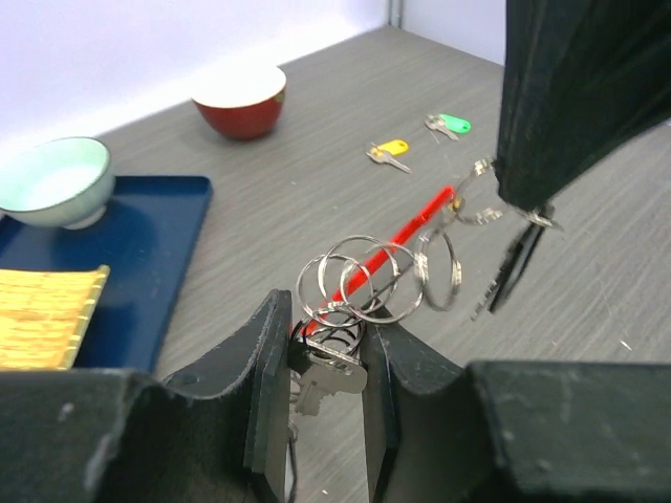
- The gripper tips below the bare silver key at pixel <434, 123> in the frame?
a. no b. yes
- b. yes
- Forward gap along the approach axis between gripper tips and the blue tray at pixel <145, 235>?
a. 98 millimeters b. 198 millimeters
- b. 198 millimeters
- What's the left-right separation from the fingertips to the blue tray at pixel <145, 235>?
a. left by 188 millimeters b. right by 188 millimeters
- a. left by 188 millimeters
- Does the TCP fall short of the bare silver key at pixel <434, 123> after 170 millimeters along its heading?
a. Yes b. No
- a. Yes
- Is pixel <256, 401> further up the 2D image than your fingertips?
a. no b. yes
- a. no
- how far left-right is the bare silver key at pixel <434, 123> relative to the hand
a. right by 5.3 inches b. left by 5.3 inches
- a. right by 5.3 inches
